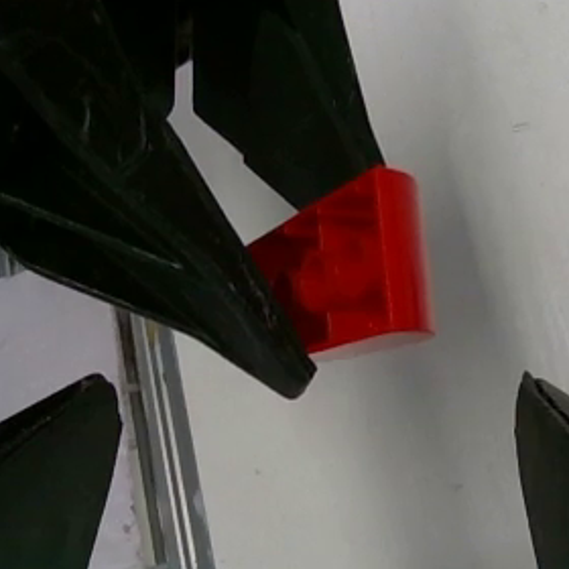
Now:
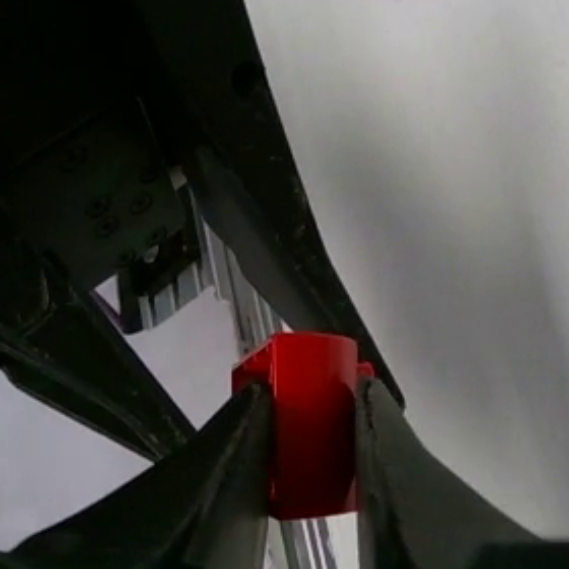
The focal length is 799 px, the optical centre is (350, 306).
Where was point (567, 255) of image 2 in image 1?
[465, 231]
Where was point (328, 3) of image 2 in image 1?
out of view
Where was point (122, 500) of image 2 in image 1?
on the gripper
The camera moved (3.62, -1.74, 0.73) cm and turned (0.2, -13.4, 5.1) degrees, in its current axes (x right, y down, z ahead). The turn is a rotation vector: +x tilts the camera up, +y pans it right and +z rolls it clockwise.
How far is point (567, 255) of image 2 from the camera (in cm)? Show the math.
Match in image 1: (465, 231)
Lens distortion: small
Corrected for the turn = (465, 231) rotated by (-0.2, 13.4, -5.1) degrees = (658, 210)
Parallax in x = 658 - 567 = 91 px
Pixels from centre = 658 - 350 = 308 px
Depth = (focal length · move right - pixels from centre · move ahead) / parallax = (799 · 3.62 - 308 · 0.73) / 91 = (2892.38 - 224.84) / 91 = 2667.54 / 91 = 29.3 cm
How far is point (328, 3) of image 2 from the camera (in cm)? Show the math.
Match in image 1: out of view, so can't triangulate
Depth by eye ≈ 41.5 cm
